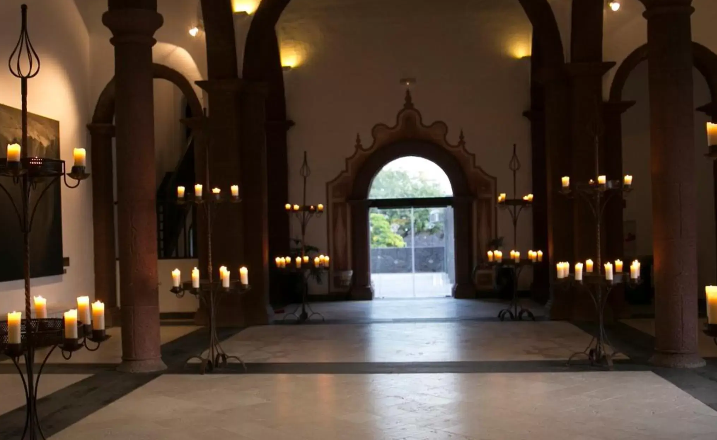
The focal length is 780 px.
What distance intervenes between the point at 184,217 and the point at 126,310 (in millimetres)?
7239

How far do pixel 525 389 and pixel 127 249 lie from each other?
4.31 metres

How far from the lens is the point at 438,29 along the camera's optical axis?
1657 cm

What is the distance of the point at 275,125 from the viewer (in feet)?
53.4

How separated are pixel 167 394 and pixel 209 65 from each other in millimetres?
6399

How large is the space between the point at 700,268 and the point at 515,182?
12.6 feet

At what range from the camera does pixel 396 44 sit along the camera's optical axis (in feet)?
54.8

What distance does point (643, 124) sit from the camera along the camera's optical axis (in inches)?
615

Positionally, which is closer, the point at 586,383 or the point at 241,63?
the point at 586,383

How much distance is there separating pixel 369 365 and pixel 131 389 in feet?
8.06

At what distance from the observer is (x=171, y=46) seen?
1347cm

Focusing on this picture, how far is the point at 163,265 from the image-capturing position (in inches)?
592

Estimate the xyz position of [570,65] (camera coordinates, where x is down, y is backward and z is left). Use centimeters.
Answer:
(-230, -1146, -315)

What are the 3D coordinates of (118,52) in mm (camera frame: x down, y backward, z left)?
(-1805, -8469, 2570)

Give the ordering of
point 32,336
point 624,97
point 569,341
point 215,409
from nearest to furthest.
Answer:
point 32,336, point 215,409, point 569,341, point 624,97

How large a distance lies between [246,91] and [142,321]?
199 inches

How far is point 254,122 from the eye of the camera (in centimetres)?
1244

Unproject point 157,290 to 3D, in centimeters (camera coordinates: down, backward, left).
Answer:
(75, -845, 213)

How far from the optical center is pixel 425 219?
17399 mm

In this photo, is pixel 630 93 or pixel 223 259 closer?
pixel 223 259

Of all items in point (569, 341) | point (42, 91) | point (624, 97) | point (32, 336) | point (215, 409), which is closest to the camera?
point (32, 336)

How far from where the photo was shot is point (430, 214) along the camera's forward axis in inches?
686

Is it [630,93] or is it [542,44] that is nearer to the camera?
[542,44]
